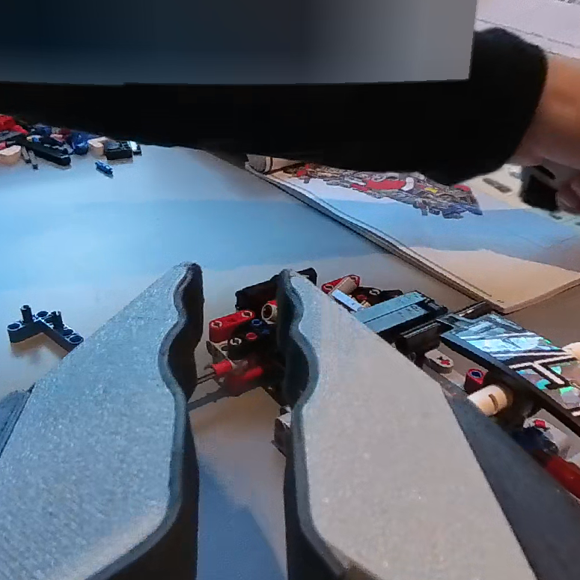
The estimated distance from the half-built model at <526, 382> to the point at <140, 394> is 12.2 cm.
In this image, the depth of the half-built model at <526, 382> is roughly 17.5 cm.
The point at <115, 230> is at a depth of 41.4 cm.
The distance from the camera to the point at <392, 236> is 41.3 cm.
